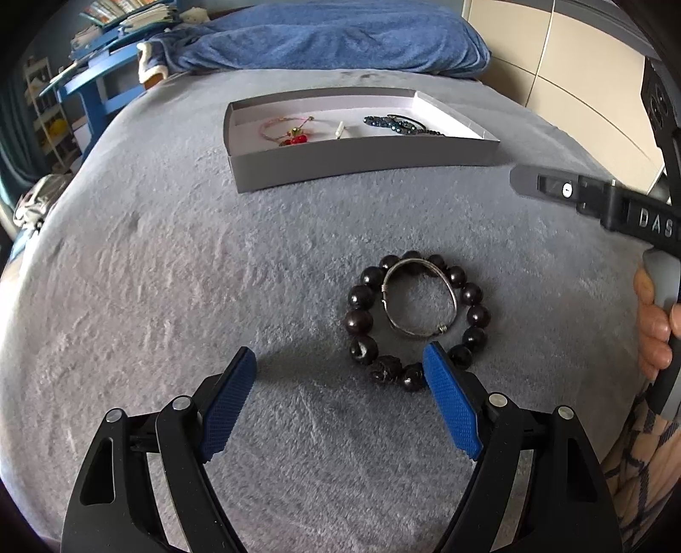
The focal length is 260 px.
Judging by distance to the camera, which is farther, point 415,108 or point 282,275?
point 415,108

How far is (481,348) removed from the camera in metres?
0.127

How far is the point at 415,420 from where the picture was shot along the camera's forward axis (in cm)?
10.5

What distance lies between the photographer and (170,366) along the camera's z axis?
0.111 metres

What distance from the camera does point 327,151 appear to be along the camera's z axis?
189mm

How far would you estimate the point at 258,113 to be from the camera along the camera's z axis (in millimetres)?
290

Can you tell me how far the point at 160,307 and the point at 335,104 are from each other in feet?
1.126

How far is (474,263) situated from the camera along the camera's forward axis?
6.45 inches

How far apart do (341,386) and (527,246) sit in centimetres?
18.7

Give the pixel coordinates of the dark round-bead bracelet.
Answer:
[415, 317]

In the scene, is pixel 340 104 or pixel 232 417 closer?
pixel 232 417

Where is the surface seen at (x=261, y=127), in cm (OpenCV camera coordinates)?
(-9.9, -19.3, 27.8)

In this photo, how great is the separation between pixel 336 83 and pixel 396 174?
15.91 inches

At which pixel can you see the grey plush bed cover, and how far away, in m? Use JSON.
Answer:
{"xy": [170, 277], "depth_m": 0.145}

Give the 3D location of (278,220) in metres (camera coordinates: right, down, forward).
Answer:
(-0.044, -0.043, 0.179)

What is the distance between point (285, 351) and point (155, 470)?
9.6 cm

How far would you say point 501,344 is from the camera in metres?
0.129

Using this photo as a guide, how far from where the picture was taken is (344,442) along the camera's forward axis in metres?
0.098
